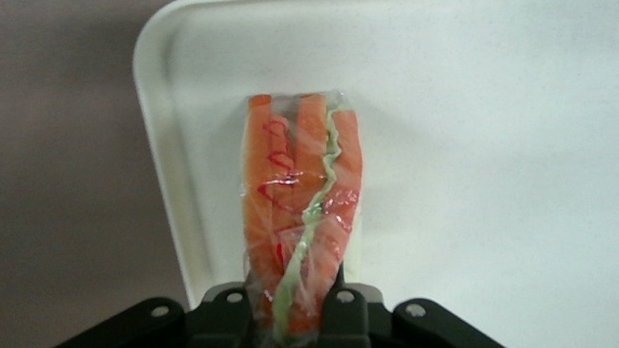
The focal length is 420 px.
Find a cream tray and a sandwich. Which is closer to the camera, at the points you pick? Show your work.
Cream tray: pixel (502, 136), depth ≈ 21.8 cm
Sandwich: pixel (300, 190), depth ≈ 13.8 cm
Compare the depths: 13.8 < 21.8
Closer to the camera: sandwich
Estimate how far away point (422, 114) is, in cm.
21.3
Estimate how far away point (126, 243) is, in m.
0.235
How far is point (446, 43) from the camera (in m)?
0.202
